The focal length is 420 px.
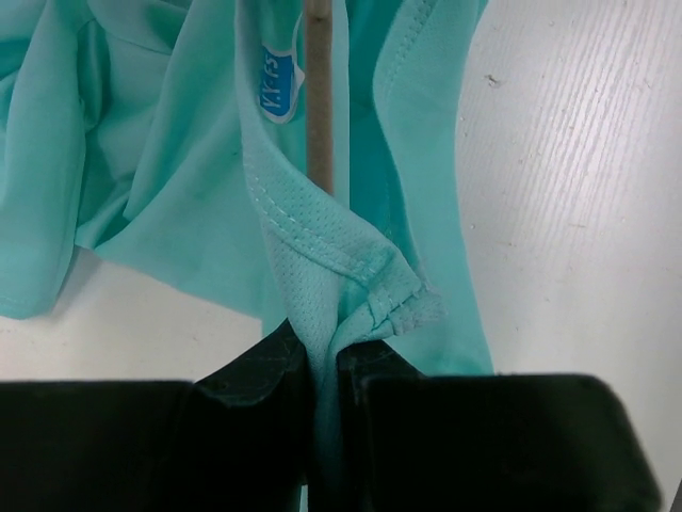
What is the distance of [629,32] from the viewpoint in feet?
0.780

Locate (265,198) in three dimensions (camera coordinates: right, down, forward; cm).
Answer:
(-1.9, -1.5, 10.1)

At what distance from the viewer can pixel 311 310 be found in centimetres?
10.1

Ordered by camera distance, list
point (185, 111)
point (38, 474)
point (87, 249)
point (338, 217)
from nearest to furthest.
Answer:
point (38, 474) → point (338, 217) → point (185, 111) → point (87, 249)

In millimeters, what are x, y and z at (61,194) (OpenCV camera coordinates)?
(-159, -38, 232)

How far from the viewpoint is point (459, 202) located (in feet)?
0.838

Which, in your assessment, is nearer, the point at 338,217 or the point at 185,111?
the point at 338,217

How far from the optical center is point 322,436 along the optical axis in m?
0.093

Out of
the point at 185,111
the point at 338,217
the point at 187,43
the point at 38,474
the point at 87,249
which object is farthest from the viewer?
the point at 87,249

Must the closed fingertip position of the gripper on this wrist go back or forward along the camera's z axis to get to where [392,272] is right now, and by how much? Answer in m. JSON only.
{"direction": "back", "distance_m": 0.042}

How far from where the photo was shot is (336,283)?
4.10 inches

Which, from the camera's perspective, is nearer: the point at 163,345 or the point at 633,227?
the point at 633,227

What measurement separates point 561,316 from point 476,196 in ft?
0.298

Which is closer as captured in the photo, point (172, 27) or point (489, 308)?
point (172, 27)

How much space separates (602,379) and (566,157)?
0.458 feet

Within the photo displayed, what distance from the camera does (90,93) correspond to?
0.232m

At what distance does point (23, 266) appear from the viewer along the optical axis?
23.9cm

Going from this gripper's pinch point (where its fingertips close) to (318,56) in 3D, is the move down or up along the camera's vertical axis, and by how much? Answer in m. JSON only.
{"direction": "up", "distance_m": 0.070}

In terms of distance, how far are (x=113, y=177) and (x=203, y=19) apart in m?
0.111

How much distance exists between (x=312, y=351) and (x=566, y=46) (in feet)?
0.808

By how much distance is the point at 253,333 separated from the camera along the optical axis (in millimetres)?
275

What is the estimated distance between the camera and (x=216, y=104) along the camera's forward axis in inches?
9.22

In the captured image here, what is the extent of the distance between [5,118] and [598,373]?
14.53 inches

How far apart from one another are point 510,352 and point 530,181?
0.349 ft

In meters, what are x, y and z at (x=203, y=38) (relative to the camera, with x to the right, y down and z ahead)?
(-0.073, -0.115, 0.214)

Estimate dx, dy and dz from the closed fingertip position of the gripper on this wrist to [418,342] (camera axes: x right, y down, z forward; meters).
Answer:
(0.048, 0.030, 0.090)

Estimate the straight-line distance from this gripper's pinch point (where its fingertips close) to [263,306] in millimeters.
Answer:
130
